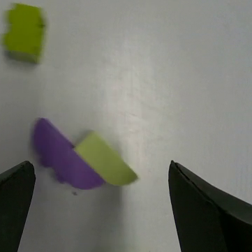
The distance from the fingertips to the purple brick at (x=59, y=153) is 4.9 centimeters.
